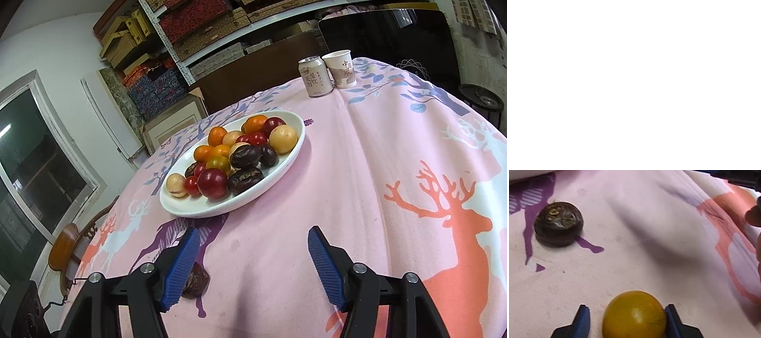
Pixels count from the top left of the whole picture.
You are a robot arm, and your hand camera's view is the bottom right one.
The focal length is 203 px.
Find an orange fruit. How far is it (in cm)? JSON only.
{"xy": [634, 322], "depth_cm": 10.5}
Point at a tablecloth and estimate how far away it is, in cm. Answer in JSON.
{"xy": [628, 201], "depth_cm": 21.1}
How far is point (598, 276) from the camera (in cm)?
15.2
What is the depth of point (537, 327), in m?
0.121
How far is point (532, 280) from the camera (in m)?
0.141
